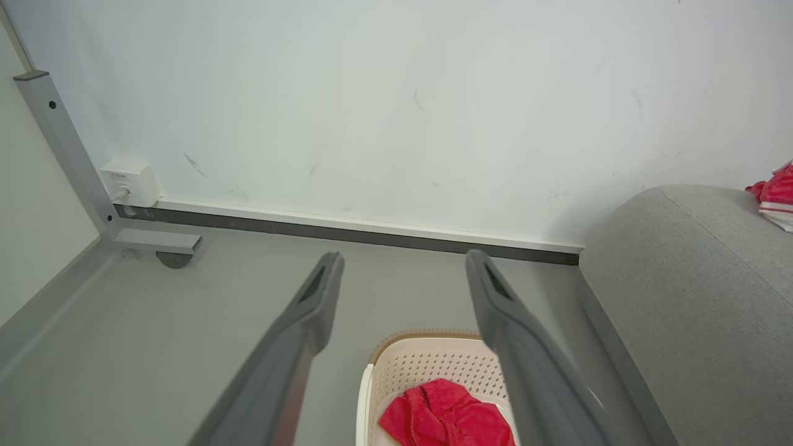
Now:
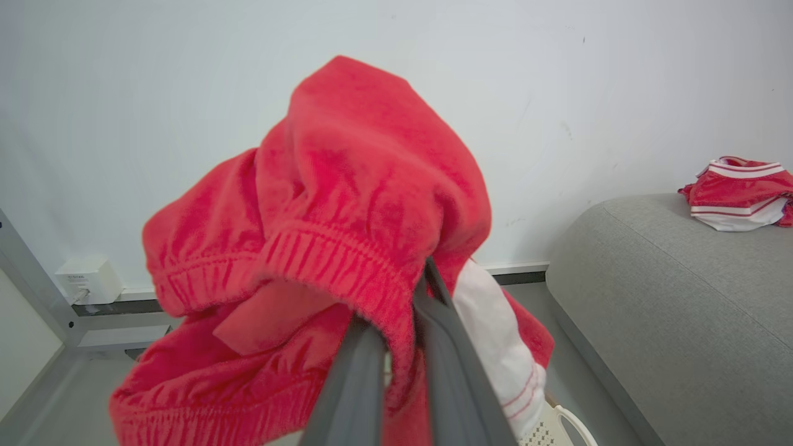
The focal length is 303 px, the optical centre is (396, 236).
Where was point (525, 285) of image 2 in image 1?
[553, 265]
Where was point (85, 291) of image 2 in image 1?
[126, 191]
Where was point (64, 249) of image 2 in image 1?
[110, 148]
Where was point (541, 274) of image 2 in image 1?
[574, 256]
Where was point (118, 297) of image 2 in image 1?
[155, 203]
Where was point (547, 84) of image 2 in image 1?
[628, 44]
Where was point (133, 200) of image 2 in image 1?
[180, 107]
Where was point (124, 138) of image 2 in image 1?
[179, 40]
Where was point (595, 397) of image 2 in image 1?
[606, 384]
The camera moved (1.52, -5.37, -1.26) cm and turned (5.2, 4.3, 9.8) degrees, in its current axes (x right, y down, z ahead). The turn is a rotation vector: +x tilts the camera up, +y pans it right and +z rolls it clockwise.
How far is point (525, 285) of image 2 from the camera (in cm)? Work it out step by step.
In image 1: (553, 265)
Lens distortion: small
With the camera's turn undone = (553, 265) rotated by (-5.2, -4.3, -9.8) degrees = (531, 267)
Parallax in y = 267 - 285 = -18 px
Pixels from centre = 267 - 236 = 31 px
Depth = (focal length · move down - pixels from centre · move ahead) / parallax = (303 · (-5.37) - 31 · (-1.26)) / (-18) = (-1627.11 - (-39.06)) / (-18) = -1588.05 / (-18) = 88.2 cm
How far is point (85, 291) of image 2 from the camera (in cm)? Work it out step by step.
In image 1: (126, 191)
Lens distortion: too large to triangulate
Estimated depth ≈ 63.2 cm
